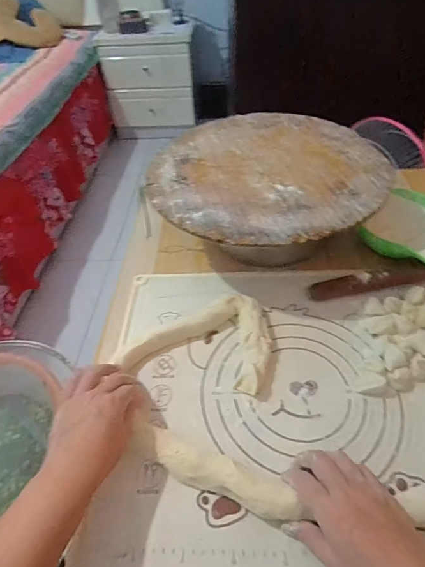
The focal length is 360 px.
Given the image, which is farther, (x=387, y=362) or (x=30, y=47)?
(x=30, y=47)

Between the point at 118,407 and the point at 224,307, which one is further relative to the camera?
the point at 224,307

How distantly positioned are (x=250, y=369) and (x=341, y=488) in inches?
6.26

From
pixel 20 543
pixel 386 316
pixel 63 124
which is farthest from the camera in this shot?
pixel 63 124

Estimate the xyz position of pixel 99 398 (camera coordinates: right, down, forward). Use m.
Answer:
(-0.117, 0.120, 0.376)

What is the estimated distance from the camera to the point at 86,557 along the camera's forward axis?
348 millimetres

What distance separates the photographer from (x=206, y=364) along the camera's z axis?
0.48 meters

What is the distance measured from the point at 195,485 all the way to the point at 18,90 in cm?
141.6

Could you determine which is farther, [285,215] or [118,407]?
[285,215]

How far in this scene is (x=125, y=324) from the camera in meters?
0.54

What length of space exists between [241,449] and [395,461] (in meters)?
0.16

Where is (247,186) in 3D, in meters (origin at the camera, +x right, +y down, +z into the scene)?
(0.050, -0.140, 0.522)

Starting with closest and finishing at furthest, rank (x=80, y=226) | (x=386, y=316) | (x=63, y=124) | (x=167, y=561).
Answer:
(x=167, y=561) < (x=386, y=316) < (x=63, y=124) < (x=80, y=226)

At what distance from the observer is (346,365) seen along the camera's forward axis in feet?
1.52

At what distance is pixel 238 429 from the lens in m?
0.42

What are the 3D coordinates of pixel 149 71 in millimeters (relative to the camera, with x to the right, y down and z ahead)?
(-306, -1035, 1748)

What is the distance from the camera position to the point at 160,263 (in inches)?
24.37

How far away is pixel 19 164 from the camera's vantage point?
1.18 meters

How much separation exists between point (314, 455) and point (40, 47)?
6.548 ft

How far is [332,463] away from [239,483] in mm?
92

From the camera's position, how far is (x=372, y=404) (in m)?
0.43

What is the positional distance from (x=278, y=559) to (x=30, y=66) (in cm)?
173.0

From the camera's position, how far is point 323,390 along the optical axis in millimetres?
443
